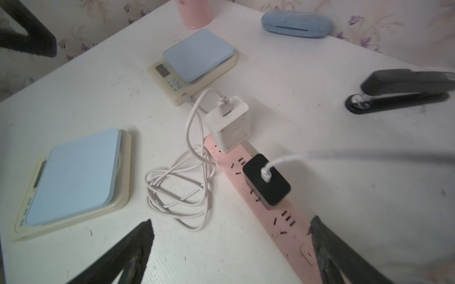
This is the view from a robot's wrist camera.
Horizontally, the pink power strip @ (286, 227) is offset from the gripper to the right.
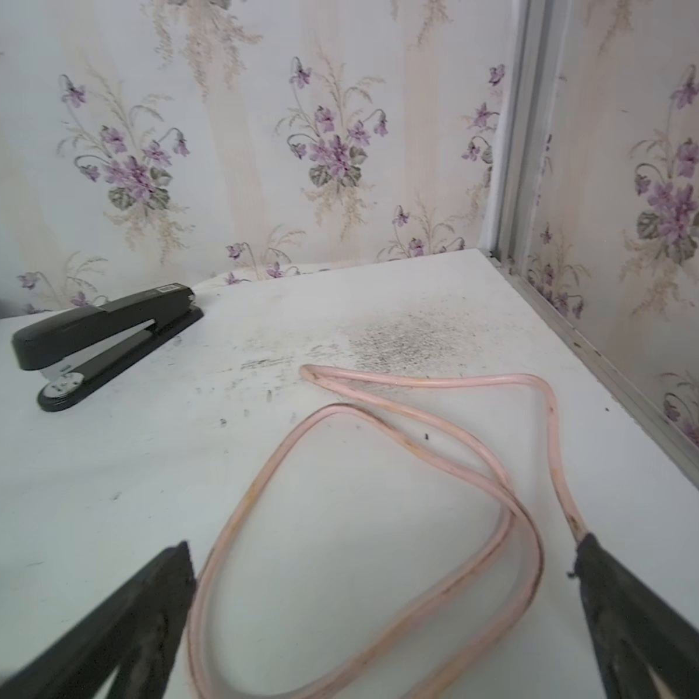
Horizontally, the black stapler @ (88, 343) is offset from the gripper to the left.
